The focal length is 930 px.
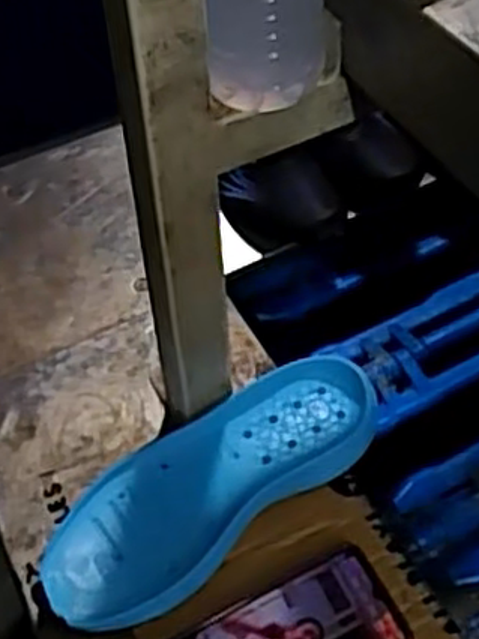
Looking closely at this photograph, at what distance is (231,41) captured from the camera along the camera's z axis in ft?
1.533

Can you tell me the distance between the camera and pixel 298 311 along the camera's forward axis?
0.868 meters

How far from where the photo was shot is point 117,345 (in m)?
0.778

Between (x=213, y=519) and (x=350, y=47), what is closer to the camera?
(x=350, y=47)

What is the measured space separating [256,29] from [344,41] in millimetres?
66

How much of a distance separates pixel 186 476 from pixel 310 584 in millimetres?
113

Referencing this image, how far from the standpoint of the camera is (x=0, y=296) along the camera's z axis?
0.818 metres

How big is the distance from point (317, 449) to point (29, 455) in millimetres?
215

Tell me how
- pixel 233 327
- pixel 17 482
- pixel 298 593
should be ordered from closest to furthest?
pixel 298 593 → pixel 17 482 → pixel 233 327

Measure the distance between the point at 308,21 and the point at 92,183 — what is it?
0.470m

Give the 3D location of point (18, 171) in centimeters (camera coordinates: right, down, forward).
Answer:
(-21.8, -14.6, 91.8)

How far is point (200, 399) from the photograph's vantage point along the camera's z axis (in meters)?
0.685

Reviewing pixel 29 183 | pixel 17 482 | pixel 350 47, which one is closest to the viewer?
pixel 350 47

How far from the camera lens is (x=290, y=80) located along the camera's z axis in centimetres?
48.2

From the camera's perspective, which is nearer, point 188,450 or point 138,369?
point 188,450

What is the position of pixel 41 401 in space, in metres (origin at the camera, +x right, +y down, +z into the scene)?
(-0.154, 0.062, 0.753)

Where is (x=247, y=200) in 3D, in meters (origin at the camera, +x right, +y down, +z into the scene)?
(0.007, -0.107, 0.834)

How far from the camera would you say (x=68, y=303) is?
0.809 m

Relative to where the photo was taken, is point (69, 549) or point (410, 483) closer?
point (69, 549)

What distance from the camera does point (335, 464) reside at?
2.217 feet

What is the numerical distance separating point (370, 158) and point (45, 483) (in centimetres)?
39.1

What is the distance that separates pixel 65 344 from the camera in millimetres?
783

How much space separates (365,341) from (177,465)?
222mm
